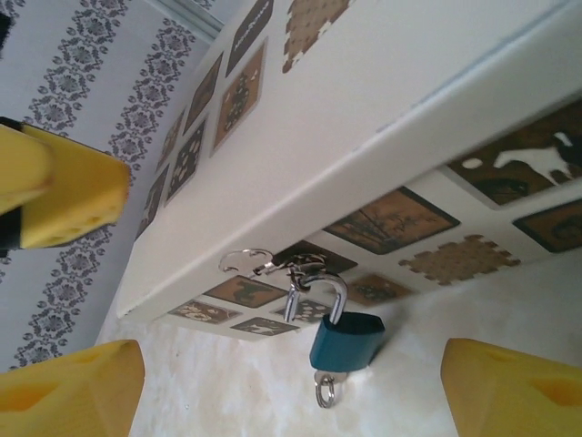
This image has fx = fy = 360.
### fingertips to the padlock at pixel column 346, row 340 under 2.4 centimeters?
no

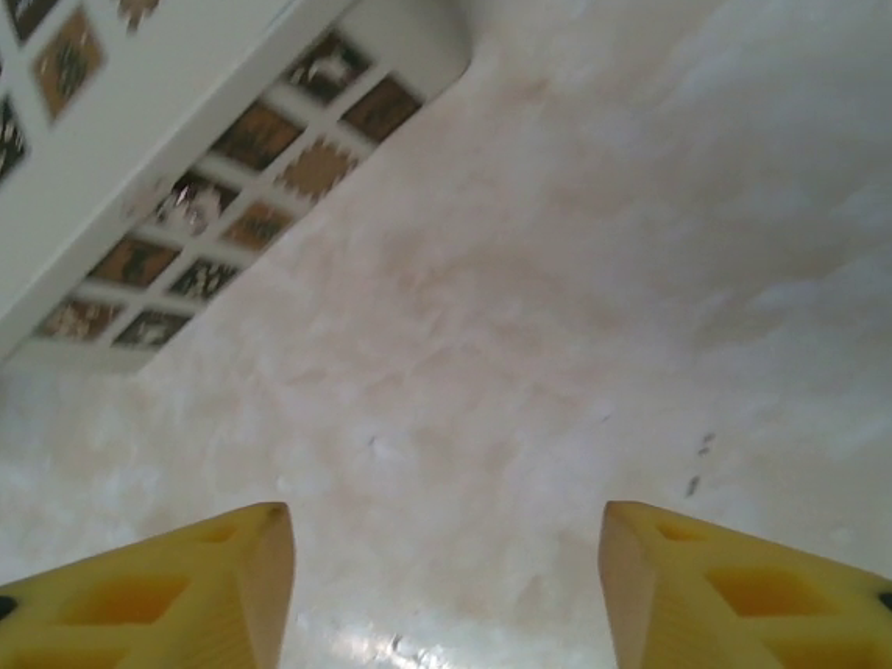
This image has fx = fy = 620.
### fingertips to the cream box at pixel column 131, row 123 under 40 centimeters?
yes

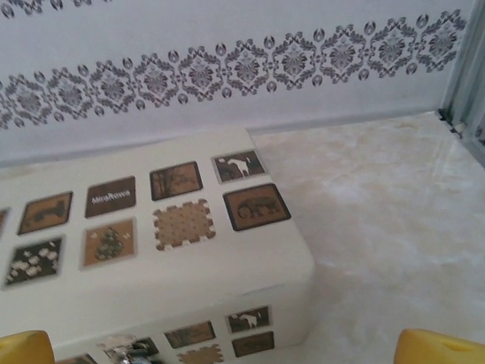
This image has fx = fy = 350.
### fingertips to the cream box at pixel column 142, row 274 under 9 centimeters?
no

